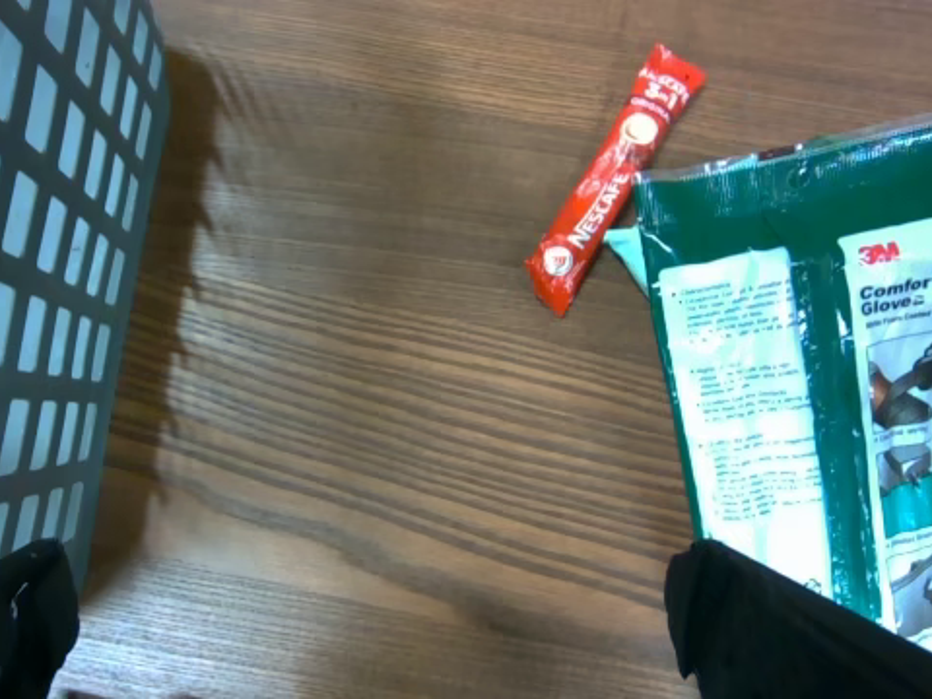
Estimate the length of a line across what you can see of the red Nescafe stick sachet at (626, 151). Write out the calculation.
Physical span ≈ 15.0 cm
Edge pixels: (540, 295), (681, 61)
Span in pixels = sqrt((681 - 540)^2 + (295 - 61)^2) = 273 px
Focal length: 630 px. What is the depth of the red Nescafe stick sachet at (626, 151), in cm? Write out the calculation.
Distance from the camera = focal length * physical span / span in pixels = 630 * 15.0 / 273 = 34.6 cm
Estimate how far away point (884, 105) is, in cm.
33.8
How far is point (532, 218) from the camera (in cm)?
34.1
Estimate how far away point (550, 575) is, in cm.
31.8
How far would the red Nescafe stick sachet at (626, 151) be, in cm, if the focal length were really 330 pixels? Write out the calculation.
Distance from the camera = focal length * physical span / span in pixels = 330 * 15.0 / 273 = 18.1 cm
